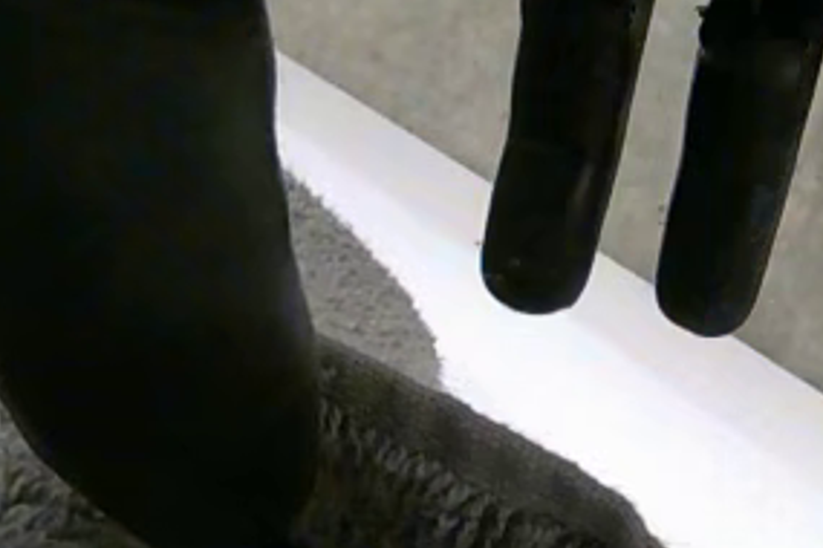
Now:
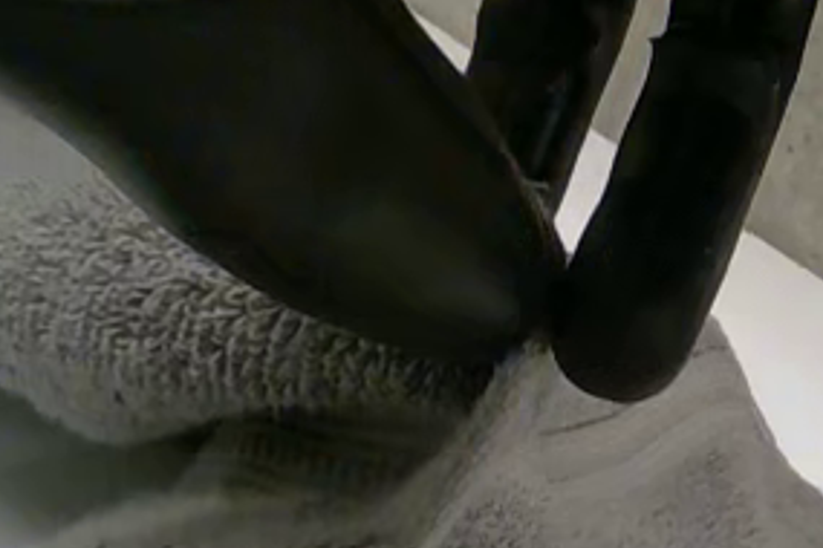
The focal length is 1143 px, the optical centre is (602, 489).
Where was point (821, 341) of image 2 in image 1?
out of view
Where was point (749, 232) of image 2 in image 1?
out of view
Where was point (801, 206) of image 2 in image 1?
out of view
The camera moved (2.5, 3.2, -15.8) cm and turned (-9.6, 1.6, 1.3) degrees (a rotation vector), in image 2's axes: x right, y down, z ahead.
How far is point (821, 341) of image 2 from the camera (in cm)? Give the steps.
In image 1: out of view, so can't triangulate
Depth by eye ≈ 61.4 cm
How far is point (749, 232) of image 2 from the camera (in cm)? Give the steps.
In image 1: out of view, so can't triangulate
Depth by eye ≈ 71.0 cm
